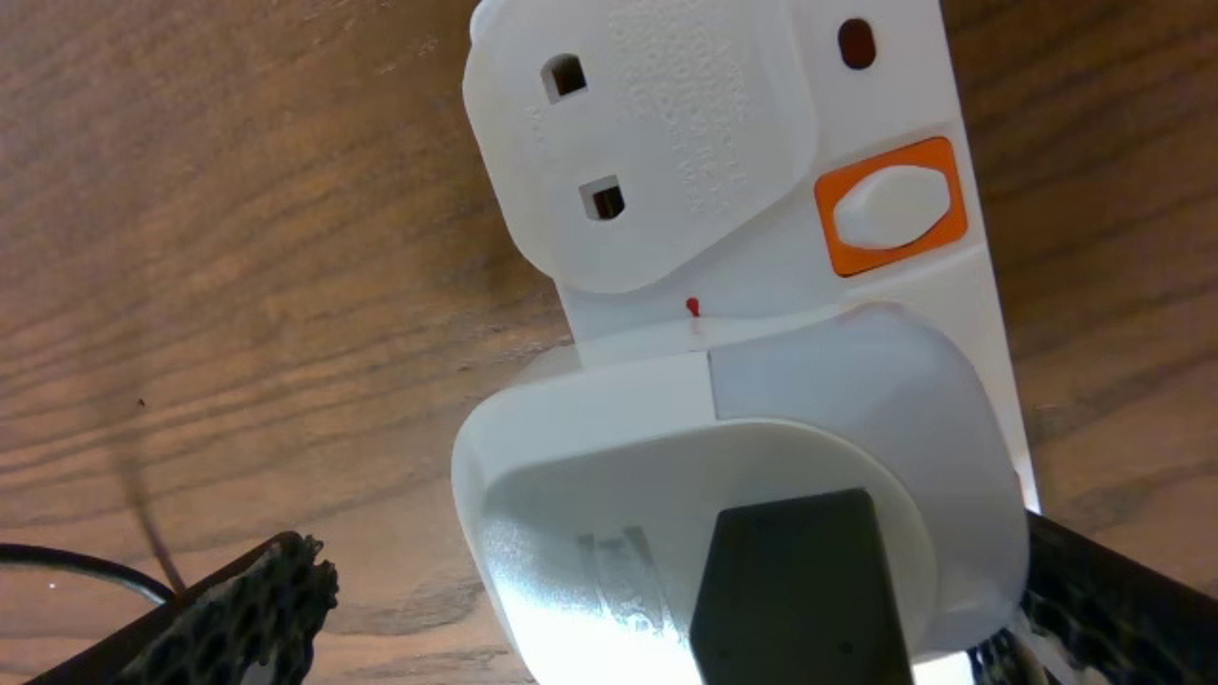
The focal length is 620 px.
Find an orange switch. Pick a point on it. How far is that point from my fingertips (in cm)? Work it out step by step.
Where the fingertips would meet: at (602, 566), depth ≈ 9.5 cm
Orange switch: at (878, 191), depth ≈ 8.9 cm
Ahead = object depth - fingertip depth = 8.9 - 9.5 = -0.6 cm
Right of the fingertips ≈ 4.0 cm
Down from the fingertips ≈ -5.6 cm
Total distance = √(ahead² + right² + down²) = √((-0.6)² + 4.0² + (-5.6)²) = 6.9 cm
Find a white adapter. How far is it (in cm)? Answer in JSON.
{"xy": [720, 136], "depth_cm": 8.8}
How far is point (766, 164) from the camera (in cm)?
8.7
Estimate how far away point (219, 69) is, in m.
0.133
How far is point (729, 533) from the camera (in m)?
0.063
